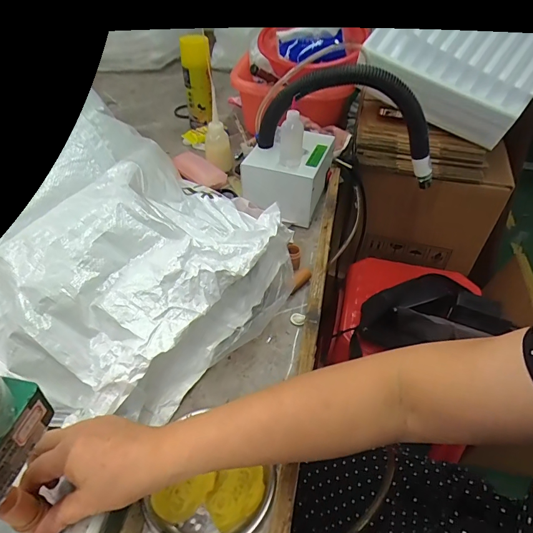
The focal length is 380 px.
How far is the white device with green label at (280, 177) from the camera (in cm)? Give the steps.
Endpoints: (320, 133), (285, 223)
Actual size ≈ 17.1 cm
Size in pixels = √((320 − 285)² + (223 − 133)²) = 97 px
Depth = focal length × actual size / size in pixels = 380 × 17.1 / 97 = 67.0 cm
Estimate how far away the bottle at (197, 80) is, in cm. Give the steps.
Endpoints: (193, 33), (202, 126)
Actual size ≈ 21.8 cm
Size in pixels = √((202 − 193)² + (126 − 33)²) = 93 px
Depth = focal length × actual size / size in pixels = 380 × 21.8 / 93 = 89.1 cm
